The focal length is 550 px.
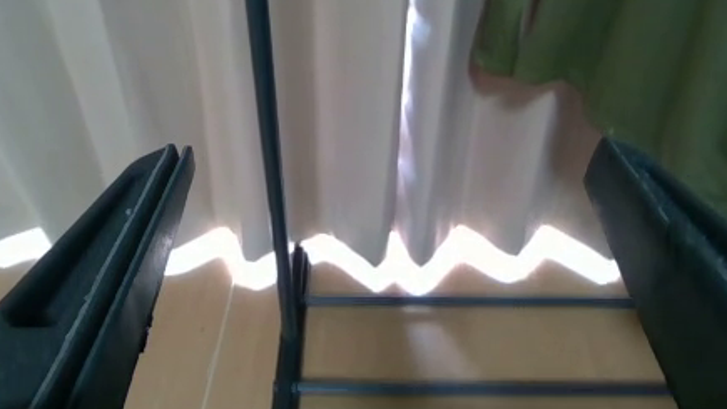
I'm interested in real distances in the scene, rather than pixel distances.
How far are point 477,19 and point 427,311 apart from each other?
0.50 m

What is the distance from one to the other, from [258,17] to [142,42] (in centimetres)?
30.0

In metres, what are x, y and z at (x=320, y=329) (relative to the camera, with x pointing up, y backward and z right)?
(-0.215, -0.958, -0.075)

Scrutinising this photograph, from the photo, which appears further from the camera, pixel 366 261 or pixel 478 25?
pixel 366 261

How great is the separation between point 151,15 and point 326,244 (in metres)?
0.52

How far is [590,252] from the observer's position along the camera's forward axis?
3.391 feet

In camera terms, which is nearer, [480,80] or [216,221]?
[480,80]

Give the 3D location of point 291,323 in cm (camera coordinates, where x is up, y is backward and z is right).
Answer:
(-18.5, -87.0, -11.3)

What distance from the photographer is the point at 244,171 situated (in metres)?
0.89

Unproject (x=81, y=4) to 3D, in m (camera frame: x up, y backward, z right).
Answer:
(0.264, -0.703, -0.371)

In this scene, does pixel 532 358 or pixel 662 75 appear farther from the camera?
pixel 532 358

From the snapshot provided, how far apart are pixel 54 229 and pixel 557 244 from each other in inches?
36.80

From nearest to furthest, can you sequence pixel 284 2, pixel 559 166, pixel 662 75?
pixel 662 75, pixel 284 2, pixel 559 166

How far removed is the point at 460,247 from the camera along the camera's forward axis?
3.468 feet

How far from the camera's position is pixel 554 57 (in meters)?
0.69

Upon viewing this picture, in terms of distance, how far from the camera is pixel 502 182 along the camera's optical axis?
0.94 m

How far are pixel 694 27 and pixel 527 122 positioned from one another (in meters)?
0.33

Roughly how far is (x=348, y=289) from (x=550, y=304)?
359mm

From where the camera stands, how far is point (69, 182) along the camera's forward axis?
0.95m

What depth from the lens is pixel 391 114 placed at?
0.81 m

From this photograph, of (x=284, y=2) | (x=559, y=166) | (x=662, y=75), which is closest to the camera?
(x=662, y=75)

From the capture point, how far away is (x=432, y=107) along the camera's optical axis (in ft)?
2.61

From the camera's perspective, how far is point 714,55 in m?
0.52
